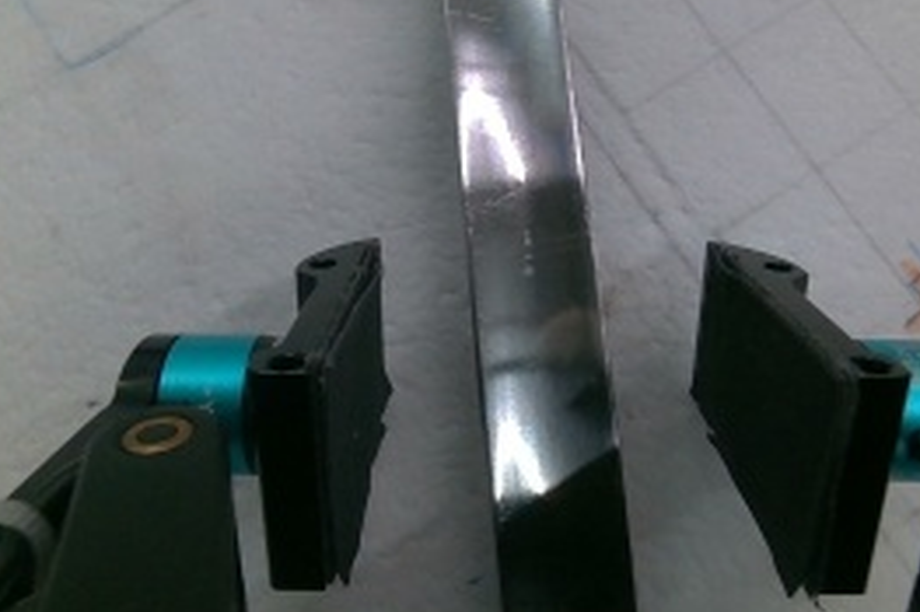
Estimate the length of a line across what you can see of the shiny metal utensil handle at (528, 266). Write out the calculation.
Real span: about 1.4 cm
Edge pixels: (475, 272), (593, 260)
Span in pixels = sqrt((593 - 475)^2 + (272 - 260)^2) = 119 px
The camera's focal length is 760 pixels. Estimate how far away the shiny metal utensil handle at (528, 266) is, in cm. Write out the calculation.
Distance = focal length * real span / span in pixels = 760 * 1.4 / 119 = 8.9 cm
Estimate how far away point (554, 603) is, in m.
0.082
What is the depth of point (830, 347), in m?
0.070
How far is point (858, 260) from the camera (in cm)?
11.5
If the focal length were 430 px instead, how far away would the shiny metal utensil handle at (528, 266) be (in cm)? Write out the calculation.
Distance = focal length * real span / span in pixels = 430 * 1.4 / 119 = 5.1 cm
